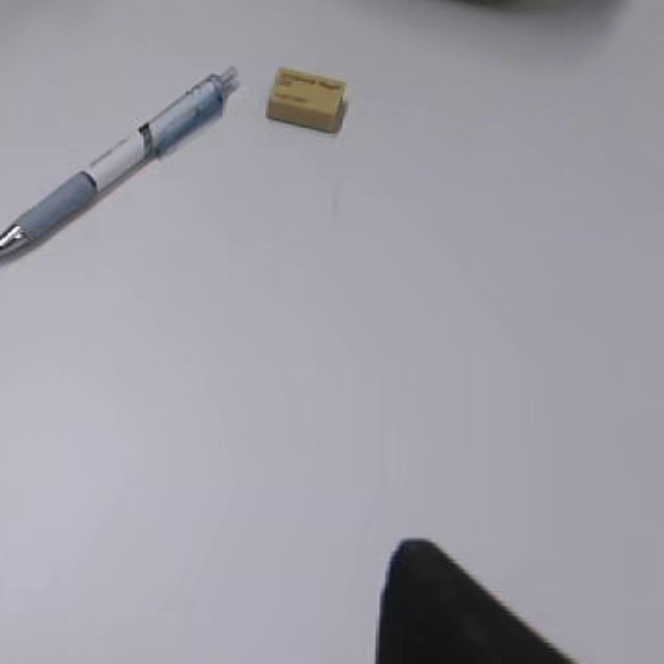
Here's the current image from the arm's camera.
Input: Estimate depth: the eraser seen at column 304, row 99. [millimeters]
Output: 425 mm
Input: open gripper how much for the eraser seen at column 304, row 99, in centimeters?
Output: 2.3 cm
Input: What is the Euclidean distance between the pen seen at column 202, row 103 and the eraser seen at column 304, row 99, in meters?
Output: 0.046 m
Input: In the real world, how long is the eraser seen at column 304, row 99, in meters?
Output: 0.033 m
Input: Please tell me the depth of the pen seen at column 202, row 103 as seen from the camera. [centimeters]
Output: 42.6 cm
